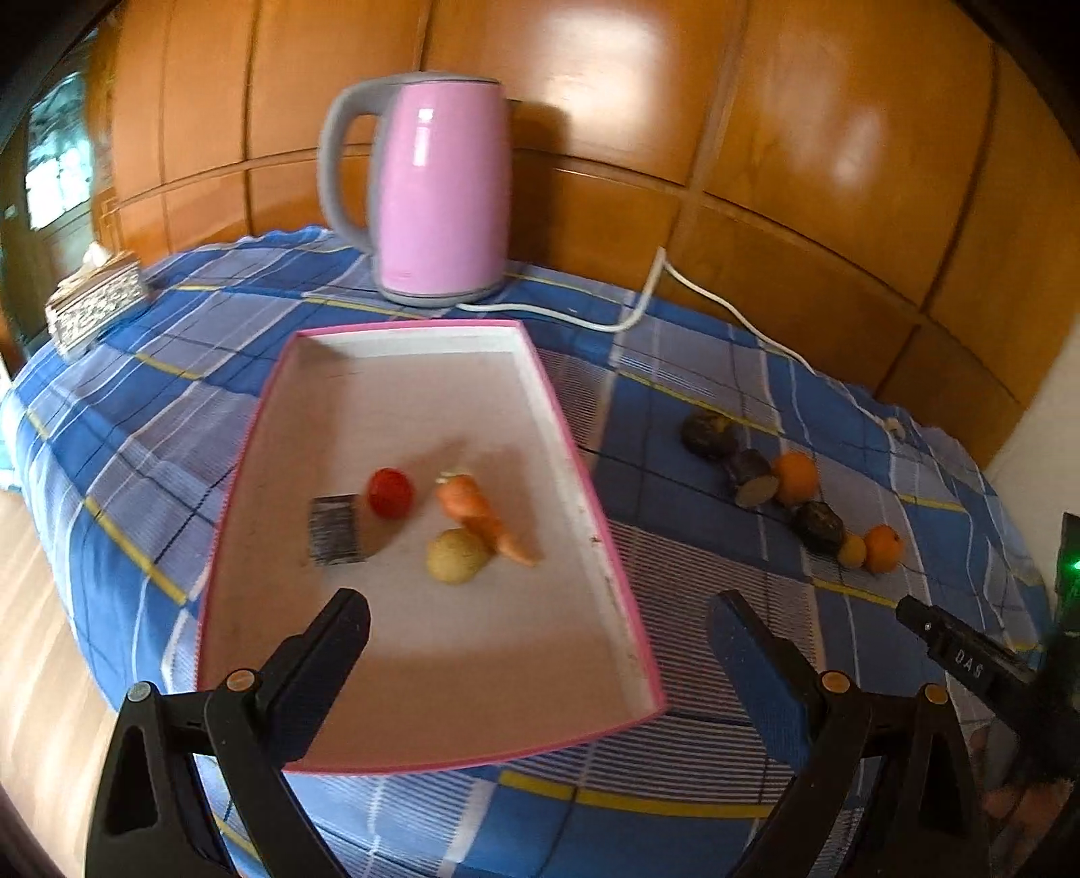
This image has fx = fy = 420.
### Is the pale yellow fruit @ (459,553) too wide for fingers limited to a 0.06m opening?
No

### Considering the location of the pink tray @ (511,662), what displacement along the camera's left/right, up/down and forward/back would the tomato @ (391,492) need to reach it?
Right: 0.062m, down: 0.074m and back: 0.031m

